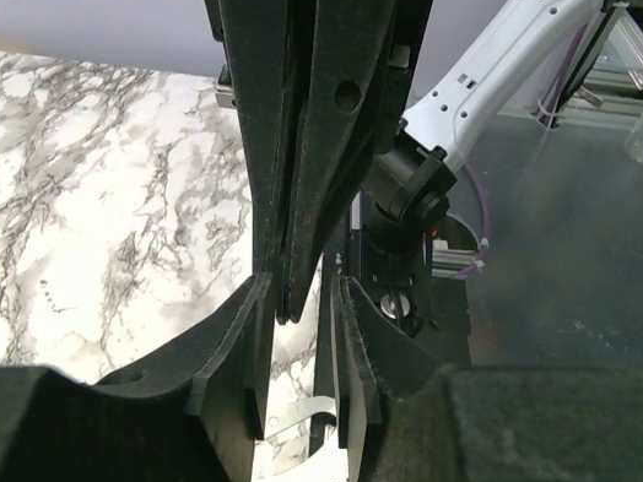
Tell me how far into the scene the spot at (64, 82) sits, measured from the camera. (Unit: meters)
0.659 meters.
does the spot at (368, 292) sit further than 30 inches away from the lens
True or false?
False.
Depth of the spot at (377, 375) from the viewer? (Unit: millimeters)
74 millimeters.
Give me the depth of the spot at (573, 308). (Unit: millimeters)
521 millimeters.
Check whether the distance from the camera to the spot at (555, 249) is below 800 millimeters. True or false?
True.
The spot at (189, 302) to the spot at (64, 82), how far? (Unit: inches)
15.9 inches.
